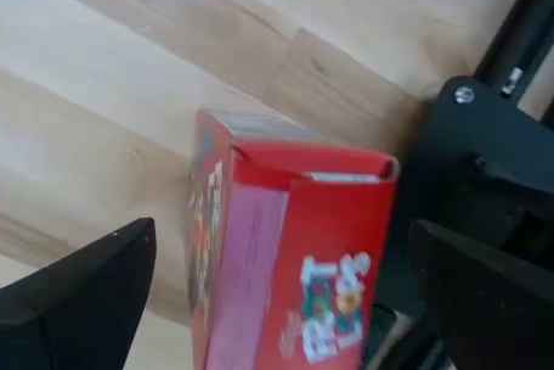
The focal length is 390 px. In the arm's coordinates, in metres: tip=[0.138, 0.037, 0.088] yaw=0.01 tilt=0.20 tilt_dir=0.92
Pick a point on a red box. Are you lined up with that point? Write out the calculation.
Red box: at (293, 251)
Going straight down, the gripper lands at: (284, 234)
Offset right in the picture ≈ -0.003 m
Offset up in the picture ≈ 0.004 m
Picture right, in the arm's axes = (cos(yaw), sin(yaw)) = (cos(0.01), sin(0.01)) = (1.000, 0.010)
Picture up, in the arm's axes = (-sin(yaw), cos(yaw)) = (-0.010, 1.000)
Move = offset right · picture right + offset up · picture up = -0.003 · (1.000, 0.010) + 0.004 · (-0.010, 1.000) = (-0.003, 0.004) m
Goal = tip + move = (0.138, 0.037) + (-0.003, 0.004) = (0.135, 0.041) m
Distance to move = √((-0.003)² + 0.004²) = 0.005 m
Lined up (within 0.02 m)? 0.005 < 0.02, so yes
